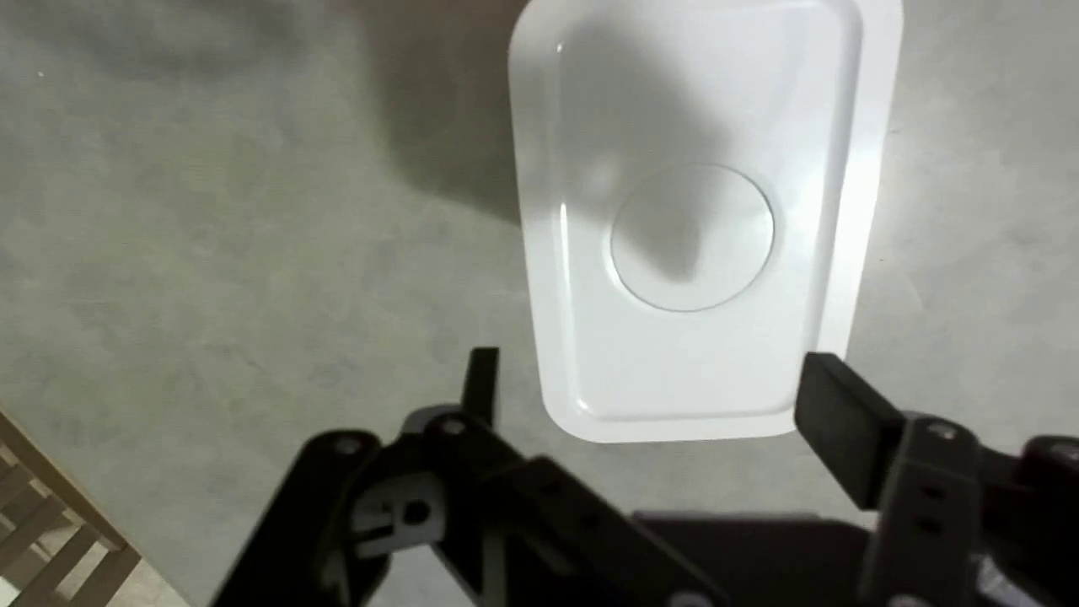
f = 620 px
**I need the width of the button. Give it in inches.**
approximately 2.0 inches

